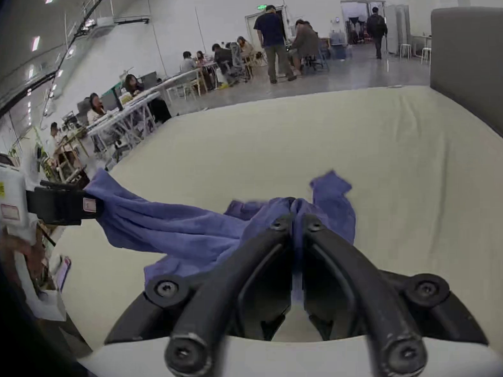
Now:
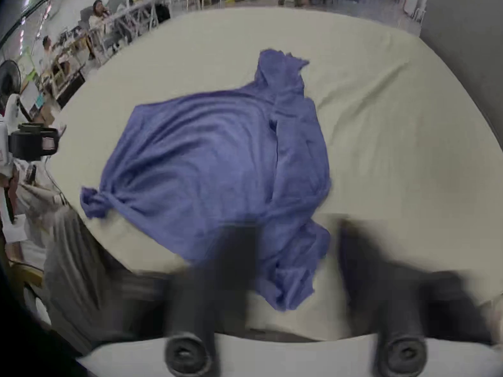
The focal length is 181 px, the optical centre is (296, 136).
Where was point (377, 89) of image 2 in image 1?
[439, 214]
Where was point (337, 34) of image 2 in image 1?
[358, 128]
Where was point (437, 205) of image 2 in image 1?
out of view
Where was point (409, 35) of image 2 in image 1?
[422, 90]
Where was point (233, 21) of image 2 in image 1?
[230, 130]
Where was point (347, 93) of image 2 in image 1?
[410, 244]
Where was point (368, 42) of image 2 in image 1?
[395, 128]
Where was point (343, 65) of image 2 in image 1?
[388, 189]
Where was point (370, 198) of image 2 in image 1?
out of view
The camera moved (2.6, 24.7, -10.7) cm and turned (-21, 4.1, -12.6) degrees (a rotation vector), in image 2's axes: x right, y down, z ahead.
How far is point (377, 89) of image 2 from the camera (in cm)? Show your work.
In image 1: (439, 214)
Lens distortion: too large to triangulate
Estimated depth ≈ 46.9 cm
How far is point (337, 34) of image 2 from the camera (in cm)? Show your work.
In image 1: (358, 128)
Lens distortion: too large to triangulate
Estimated depth ≈ 73.5 cm
